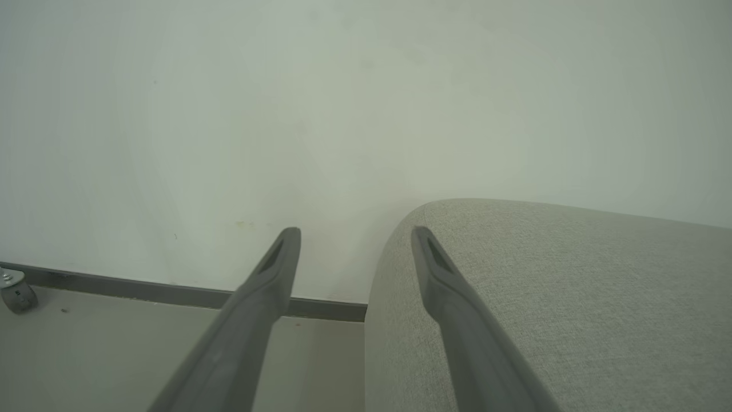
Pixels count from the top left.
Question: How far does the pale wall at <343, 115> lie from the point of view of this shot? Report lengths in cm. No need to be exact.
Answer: 38 cm.

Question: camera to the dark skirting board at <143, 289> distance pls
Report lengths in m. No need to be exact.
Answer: 0.54 m.

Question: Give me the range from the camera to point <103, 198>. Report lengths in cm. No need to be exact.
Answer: 45 cm.

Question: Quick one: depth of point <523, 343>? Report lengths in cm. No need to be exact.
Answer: 17 cm.

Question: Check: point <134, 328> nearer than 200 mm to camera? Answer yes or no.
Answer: No.

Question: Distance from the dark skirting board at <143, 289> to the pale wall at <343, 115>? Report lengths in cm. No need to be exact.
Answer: 52 cm.

